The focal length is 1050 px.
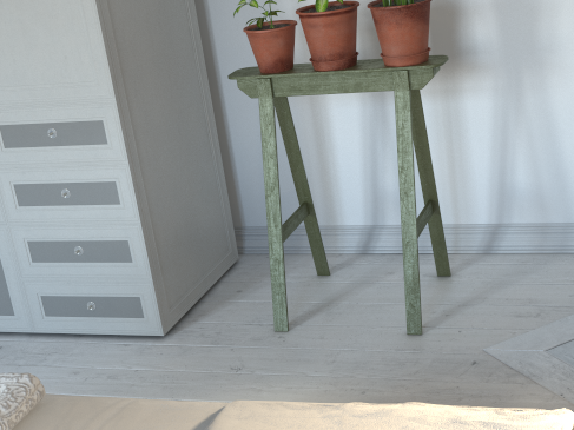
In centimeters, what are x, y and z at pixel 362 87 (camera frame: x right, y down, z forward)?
(22, -37, 304)

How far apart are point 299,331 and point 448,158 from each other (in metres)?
0.83

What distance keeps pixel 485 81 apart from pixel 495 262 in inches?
23.9

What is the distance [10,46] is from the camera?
3121 mm

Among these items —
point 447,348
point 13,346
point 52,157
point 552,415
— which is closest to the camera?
point 552,415

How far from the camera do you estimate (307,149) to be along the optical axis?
373cm

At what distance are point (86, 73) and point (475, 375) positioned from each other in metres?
1.40

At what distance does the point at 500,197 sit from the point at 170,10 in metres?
1.27

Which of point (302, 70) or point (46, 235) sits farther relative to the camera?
point (46, 235)

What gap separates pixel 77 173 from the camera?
10.5ft

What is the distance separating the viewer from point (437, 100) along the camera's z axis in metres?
3.50

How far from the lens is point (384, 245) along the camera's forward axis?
3712 mm

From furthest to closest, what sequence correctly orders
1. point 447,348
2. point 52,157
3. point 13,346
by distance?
point 13,346, point 52,157, point 447,348

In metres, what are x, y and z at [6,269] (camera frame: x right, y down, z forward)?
(-0.90, 0.17, 3.43)

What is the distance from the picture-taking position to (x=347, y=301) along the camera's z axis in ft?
11.1

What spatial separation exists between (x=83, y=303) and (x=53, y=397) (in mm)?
1495

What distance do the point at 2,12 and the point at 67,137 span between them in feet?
1.32

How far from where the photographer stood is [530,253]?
3.52 meters

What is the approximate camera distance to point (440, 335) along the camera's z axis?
10.0 feet

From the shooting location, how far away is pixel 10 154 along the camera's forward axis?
326 cm

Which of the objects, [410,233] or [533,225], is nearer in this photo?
[410,233]

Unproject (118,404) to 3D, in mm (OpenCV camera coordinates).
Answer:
(-290, 328, 1832)

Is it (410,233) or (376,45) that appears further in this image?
(376,45)
